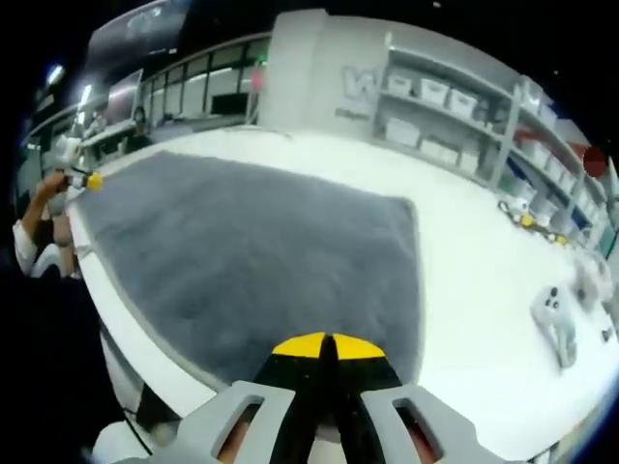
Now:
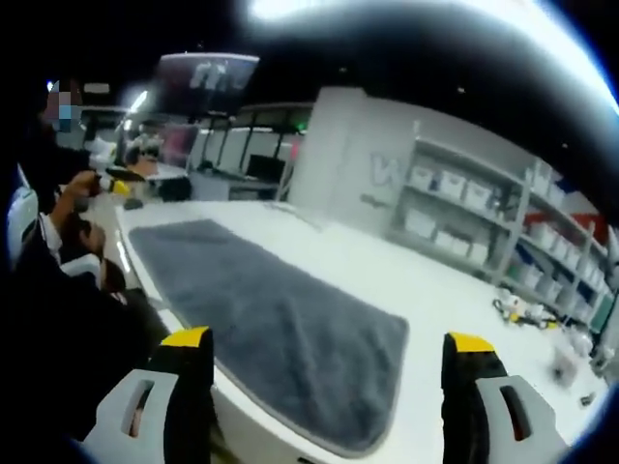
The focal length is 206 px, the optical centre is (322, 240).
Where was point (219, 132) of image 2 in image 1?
[175, 86]
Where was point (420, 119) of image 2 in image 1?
[392, 31]
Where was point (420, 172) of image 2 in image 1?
[397, 80]
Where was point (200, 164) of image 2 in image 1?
[160, 119]
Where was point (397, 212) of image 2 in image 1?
[376, 122]
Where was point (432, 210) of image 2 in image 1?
[415, 119]
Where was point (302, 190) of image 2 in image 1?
[272, 116]
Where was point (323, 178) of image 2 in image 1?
[292, 99]
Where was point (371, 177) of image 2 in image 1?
[345, 90]
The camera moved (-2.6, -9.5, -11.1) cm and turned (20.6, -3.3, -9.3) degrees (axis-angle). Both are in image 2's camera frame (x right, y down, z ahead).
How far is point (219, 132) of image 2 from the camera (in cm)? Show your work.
In image 1: (175, 86)
Lens distortion: too large to triangulate
Depth by eye ≈ 437.0 cm
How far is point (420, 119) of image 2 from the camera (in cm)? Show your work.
In image 1: (392, 31)
Lens distortion: too large to triangulate
Depth by eye ≈ 234.0 cm
